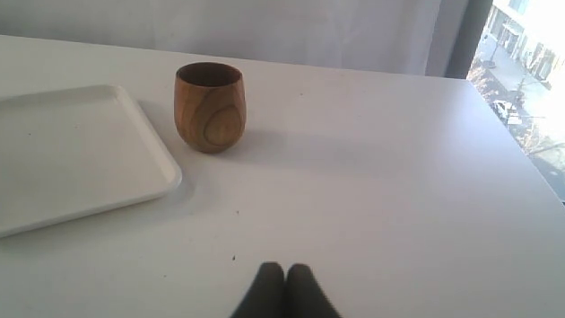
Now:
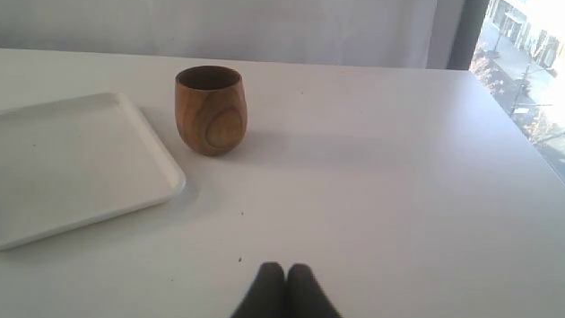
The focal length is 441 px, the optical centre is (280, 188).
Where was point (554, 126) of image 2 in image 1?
[547, 138]
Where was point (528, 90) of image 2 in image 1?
[522, 101]
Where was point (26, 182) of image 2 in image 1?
[20, 172]
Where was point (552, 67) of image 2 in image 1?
[547, 80]
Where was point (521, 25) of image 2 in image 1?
[518, 37]
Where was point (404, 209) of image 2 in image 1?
[399, 215]
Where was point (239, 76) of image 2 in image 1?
[240, 75]
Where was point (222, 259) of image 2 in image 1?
[217, 257]
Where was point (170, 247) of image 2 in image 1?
[165, 243]
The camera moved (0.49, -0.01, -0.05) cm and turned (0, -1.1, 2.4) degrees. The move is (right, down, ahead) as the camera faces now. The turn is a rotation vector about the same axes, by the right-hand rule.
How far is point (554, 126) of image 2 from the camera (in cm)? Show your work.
In image 1: (547, 138)
Lens distortion: small
Corrected for the turn = (547, 138) rotated by (0, 1.1, -2.4) degrees = (556, 126)
Disparity in x = 556 − 554 = 2 px, too small to triangulate
Depth ≈ 183.9 cm
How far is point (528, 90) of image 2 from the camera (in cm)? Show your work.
In image 1: (522, 101)
Lens distortion: small
Corrected for the turn = (522, 101) rotated by (0, 1.1, -2.4) degrees = (529, 90)
Disparity in x = 529 − 528 = 1 px, too small to triangulate
Depth ≈ 190.3 cm
